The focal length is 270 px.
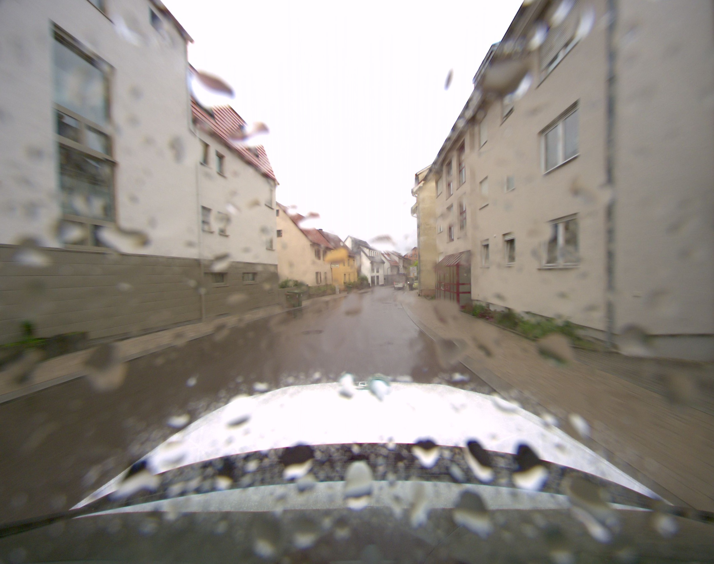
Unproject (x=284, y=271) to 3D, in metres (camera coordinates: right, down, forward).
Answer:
(-8.43, -0.90, 28.92)

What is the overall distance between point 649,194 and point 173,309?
547 inches

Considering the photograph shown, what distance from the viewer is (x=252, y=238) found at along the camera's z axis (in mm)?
15707

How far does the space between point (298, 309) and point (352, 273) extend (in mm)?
29624

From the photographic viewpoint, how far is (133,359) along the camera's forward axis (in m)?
5.78

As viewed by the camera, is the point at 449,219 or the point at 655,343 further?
the point at 449,219

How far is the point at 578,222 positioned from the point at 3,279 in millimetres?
12854

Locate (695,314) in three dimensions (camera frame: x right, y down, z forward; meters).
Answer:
(6.95, 0.71, 5.57)

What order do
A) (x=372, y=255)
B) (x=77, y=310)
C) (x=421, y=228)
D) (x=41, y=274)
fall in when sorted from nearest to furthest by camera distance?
(x=41, y=274) < (x=77, y=310) < (x=421, y=228) < (x=372, y=255)

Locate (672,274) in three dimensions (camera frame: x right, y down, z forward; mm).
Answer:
(6450, -109, 5551)

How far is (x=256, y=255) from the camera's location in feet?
53.2

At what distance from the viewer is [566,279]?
708 centimetres

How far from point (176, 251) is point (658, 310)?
1401 cm

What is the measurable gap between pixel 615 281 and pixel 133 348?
11.3m

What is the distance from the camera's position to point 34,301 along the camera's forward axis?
5.98 meters

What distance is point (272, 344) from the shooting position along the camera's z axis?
676 cm

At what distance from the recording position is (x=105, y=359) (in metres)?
5.73

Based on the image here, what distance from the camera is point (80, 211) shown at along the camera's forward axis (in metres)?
7.41

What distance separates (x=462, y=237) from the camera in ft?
46.6

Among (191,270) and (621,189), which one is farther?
(191,270)

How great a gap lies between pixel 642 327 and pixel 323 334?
7.38 metres

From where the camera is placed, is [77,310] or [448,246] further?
[448,246]

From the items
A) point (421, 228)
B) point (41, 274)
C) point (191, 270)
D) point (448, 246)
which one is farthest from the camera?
point (421, 228)
